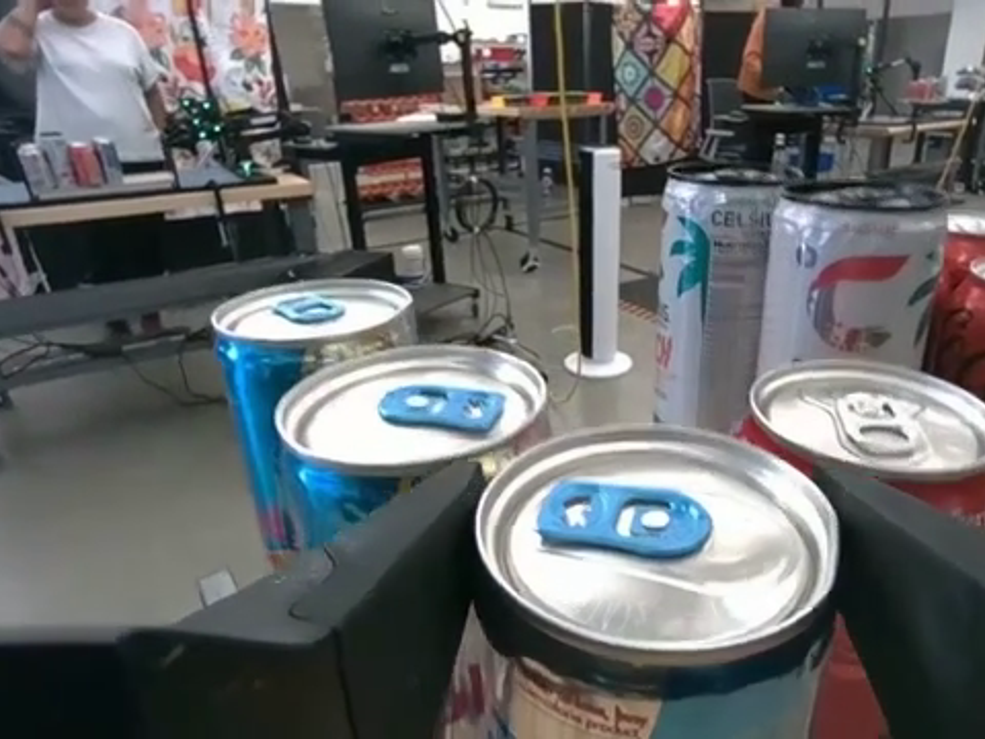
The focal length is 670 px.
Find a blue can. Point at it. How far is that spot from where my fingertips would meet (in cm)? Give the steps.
Where the fingertips would meet: at (650, 492), depth ≈ 11.0 cm
Blue can: at (655, 538), depth ≈ 8.7 cm
Ahead = object depth - fingertip depth = 8.7 - 11.0 = -2.3 cm
Right of the fingertips ≈ -0.1 cm
Down from the fingertips ≈ 0.2 cm
Straight-line distance = √(ahead² + right² + down²) = √((-2.3)² + (-0.1)² + 0.2²) = 2.3 cm
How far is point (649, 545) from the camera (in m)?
0.09
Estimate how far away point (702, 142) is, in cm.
564.1
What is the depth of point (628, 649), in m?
0.07
